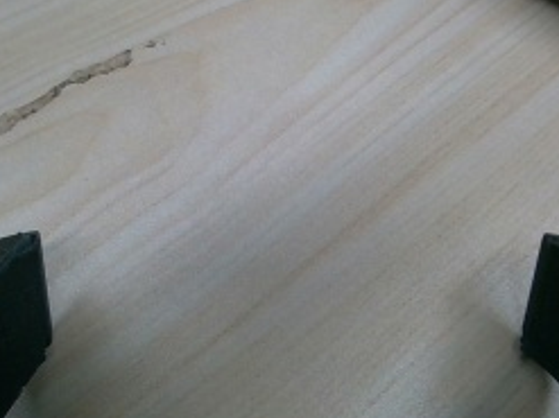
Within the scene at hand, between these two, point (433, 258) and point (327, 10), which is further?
point (327, 10)

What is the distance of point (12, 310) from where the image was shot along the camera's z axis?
70 millimetres

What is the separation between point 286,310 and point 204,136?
47 millimetres

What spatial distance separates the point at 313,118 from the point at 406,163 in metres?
0.025

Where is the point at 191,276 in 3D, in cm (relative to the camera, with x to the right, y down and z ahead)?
(-1.9, 1.5, 10.4)

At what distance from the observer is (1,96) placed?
0.401 ft

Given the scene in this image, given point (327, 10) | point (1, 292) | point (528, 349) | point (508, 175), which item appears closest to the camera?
point (1, 292)

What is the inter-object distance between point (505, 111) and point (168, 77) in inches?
3.44

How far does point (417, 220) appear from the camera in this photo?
114 mm

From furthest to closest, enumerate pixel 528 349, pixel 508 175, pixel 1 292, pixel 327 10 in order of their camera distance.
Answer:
pixel 327 10
pixel 508 175
pixel 528 349
pixel 1 292

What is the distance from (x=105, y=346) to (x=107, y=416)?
0.53 inches

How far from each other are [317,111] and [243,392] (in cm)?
7.0

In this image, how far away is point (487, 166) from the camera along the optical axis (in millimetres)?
122

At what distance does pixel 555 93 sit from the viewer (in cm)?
13.4

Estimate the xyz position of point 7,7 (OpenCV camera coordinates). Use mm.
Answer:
(-78, -58, 136)

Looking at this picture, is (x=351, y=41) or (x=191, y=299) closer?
(x=191, y=299)

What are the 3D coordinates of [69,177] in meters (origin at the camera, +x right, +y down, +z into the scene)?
(-0.050, -0.008, 0.113)

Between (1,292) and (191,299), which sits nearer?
(1,292)

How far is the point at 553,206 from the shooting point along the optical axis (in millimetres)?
118

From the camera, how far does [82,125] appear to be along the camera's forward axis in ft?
0.393

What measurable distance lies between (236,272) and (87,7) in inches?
3.59

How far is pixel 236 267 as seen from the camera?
0.106 m

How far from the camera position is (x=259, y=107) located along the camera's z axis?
0.412 ft
